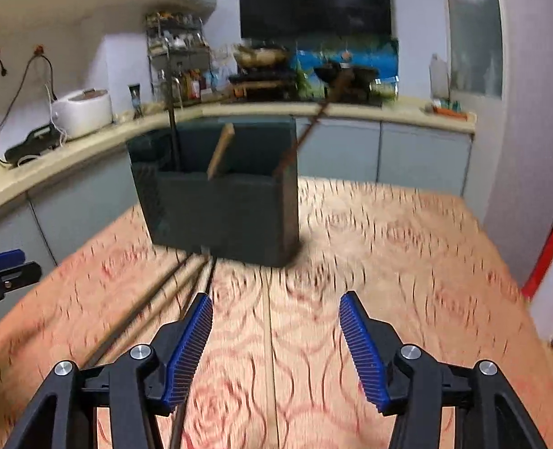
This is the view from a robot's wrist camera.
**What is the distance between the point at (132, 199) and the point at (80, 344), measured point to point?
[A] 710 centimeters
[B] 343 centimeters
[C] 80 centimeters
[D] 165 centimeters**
[C] 80 centimeters

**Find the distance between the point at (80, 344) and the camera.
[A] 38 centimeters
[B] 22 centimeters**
[B] 22 centimeters

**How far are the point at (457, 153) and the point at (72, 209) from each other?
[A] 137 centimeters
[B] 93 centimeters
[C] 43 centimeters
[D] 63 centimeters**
[A] 137 centimeters

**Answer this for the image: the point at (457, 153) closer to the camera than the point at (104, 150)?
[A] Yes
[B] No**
[B] No

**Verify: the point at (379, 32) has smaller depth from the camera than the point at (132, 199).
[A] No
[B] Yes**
[A] No

